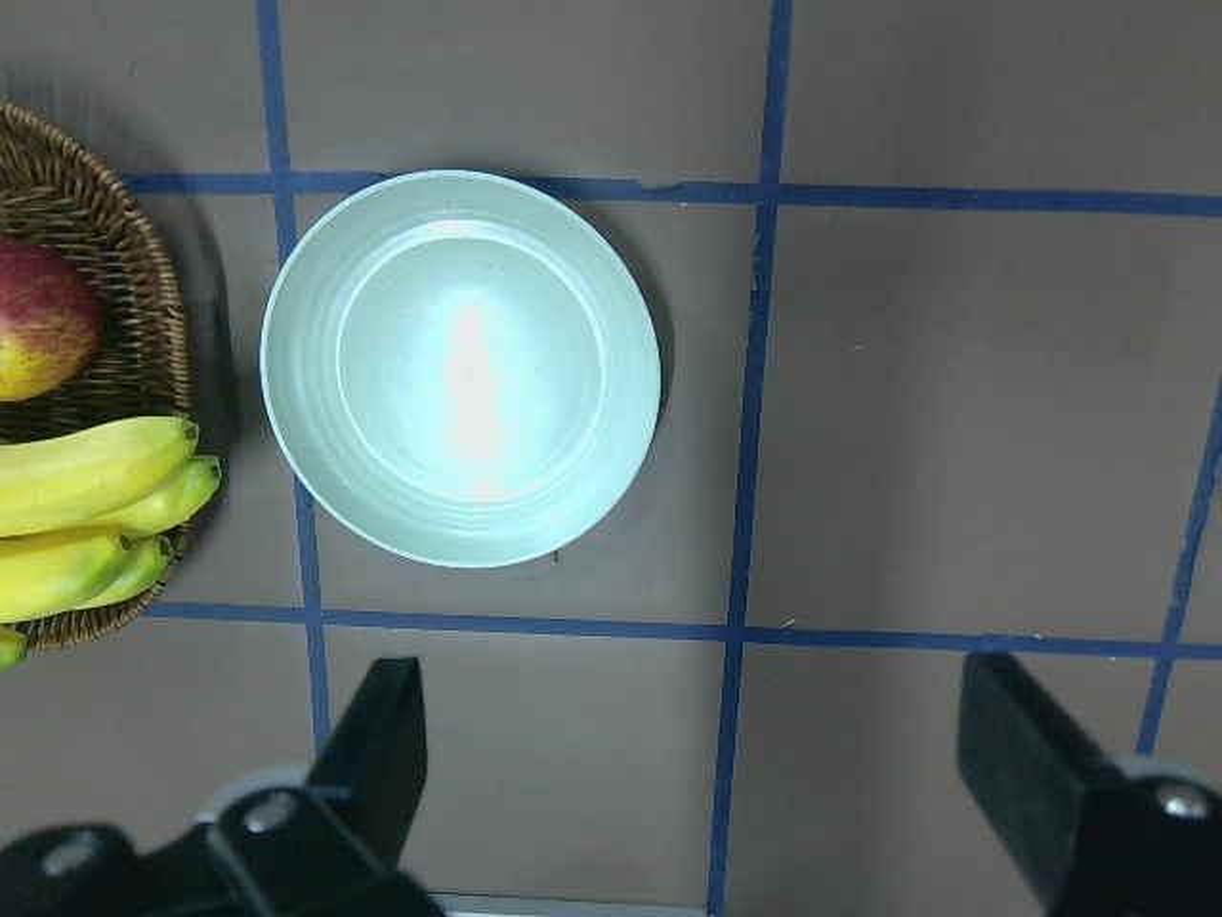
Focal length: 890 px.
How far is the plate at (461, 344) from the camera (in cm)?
43.9
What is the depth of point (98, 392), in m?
0.466
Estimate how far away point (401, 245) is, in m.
0.436
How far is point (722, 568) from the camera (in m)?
0.491
